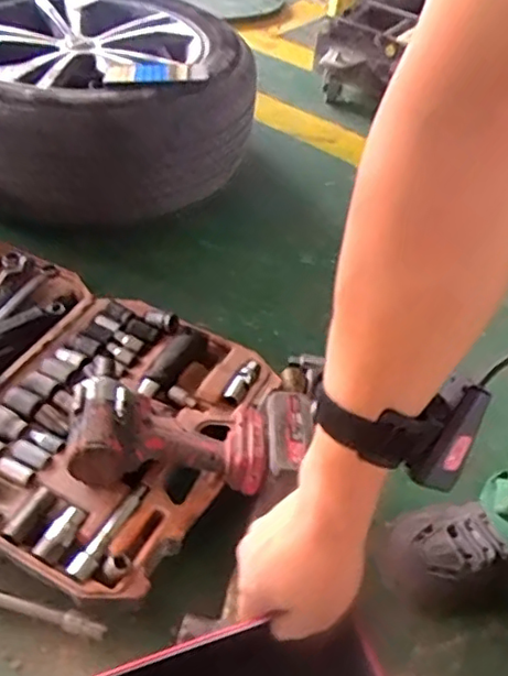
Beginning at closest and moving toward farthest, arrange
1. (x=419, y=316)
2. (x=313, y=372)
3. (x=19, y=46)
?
(x=419, y=316) < (x=313, y=372) < (x=19, y=46)

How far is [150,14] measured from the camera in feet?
4.12

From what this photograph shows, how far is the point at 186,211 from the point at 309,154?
1.201 ft

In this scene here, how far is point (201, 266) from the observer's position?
3.519 feet

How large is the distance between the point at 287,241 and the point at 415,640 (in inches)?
25.50

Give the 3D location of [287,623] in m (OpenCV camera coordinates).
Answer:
(0.023, 0.196, 0.439)

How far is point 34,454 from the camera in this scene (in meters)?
0.70

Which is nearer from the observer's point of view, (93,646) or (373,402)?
(373,402)

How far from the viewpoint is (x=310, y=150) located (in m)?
1.39

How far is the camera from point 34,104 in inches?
37.28

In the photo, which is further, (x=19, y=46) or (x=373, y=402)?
(x=19, y=46)

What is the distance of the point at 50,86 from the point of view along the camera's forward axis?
997 mm

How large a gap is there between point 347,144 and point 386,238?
1174 mm

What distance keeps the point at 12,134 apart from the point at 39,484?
538 mm

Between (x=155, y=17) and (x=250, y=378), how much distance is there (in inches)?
31.52

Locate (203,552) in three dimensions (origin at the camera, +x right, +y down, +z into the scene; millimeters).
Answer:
(-54, 226, 671)

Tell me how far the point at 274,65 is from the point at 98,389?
1316 mm

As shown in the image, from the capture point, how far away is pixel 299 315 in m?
0.96

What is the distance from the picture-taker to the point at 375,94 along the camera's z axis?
1.58 m

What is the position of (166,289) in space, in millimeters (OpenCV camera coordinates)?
(-137, -76, 1014)

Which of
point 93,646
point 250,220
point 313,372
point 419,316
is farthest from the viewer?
point 250,220

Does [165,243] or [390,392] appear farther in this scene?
[165,243]

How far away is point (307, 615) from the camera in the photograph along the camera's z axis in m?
0.43
